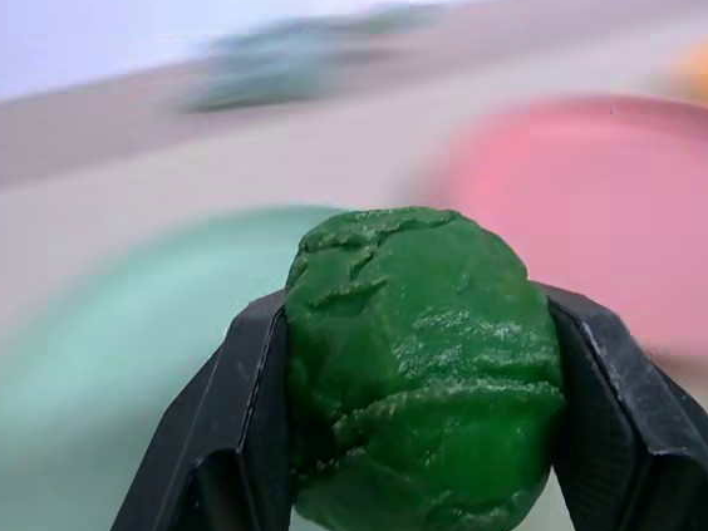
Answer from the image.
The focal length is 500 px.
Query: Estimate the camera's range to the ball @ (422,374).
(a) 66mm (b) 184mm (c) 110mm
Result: a
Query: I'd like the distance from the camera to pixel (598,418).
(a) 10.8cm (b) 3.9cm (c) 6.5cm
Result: c
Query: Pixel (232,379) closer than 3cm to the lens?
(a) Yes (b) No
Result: b
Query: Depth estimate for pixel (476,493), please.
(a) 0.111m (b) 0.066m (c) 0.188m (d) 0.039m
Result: b
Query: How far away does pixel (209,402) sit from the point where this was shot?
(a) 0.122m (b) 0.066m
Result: b
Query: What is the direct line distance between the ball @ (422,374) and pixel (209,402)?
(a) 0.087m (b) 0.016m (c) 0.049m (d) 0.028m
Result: d
